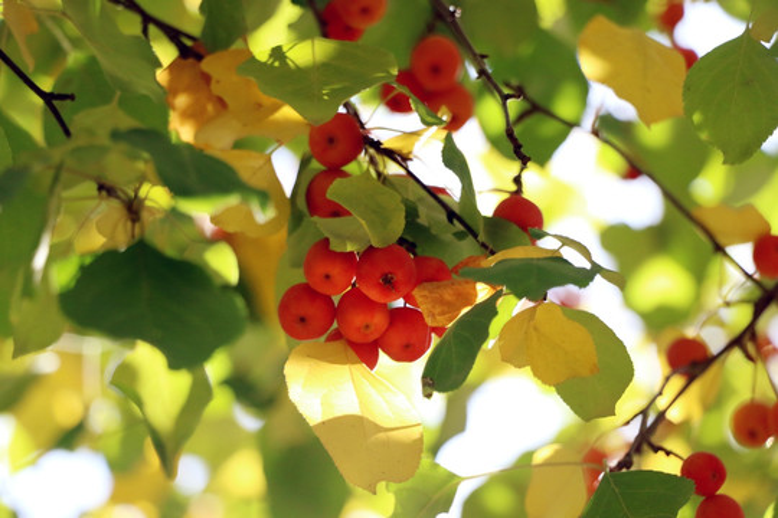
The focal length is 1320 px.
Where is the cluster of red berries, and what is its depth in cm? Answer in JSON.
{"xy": [363, 301], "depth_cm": 26.3}
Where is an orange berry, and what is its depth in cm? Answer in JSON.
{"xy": [437, 62], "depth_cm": 32.8}
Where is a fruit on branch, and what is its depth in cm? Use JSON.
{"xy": [385, 272], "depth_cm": 25.2}
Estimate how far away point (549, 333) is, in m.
0.258
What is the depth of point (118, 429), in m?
0.414
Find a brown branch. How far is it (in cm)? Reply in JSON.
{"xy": [641, 170], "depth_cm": 33.8}
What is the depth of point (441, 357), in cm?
23.3
